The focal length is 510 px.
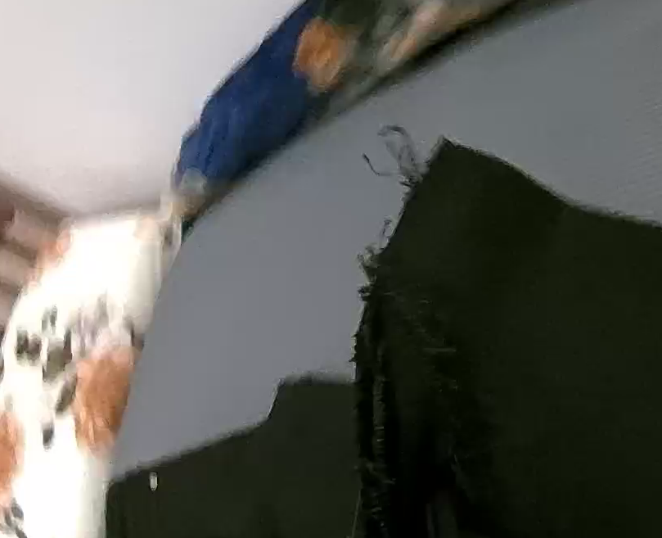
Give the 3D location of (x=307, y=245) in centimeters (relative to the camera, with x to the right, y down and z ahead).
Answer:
(-2.1, -2.1, 45.0)

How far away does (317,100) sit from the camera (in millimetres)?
532

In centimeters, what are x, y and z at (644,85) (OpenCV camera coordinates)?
(17.9, -12.0, 24.6)

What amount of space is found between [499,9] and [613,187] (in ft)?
0.769

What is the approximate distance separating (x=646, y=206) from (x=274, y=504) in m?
0.280

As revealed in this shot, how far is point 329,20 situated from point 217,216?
334mm

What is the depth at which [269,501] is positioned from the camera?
304 millimetres

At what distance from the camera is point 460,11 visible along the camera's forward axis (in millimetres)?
382

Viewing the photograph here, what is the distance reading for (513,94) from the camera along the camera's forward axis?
0.334 m

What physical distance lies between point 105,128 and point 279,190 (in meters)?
0.449

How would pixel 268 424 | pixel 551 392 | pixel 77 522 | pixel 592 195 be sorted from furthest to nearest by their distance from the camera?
pixel 77 522 → pixel 268 424 → pixel 592 195 → pixel 551 392

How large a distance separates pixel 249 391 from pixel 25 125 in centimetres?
78.1

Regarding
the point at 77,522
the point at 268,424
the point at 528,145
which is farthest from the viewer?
the point at 77,522

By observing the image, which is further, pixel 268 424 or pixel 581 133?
pixel 268 424

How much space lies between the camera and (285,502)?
0.959 ft

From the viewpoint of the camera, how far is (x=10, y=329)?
83.2 centimetres

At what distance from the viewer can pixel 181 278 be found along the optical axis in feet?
2.296

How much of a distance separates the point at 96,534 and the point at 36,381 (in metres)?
0.283

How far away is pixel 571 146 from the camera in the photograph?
0.269 m

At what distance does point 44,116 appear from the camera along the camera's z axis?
80.0 cm

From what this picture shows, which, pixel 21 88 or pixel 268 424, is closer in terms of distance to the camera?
pixel 268 424

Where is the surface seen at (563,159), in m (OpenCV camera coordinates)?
(0.132, -0.069, 0.269)

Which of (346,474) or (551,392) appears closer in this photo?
(551,392)
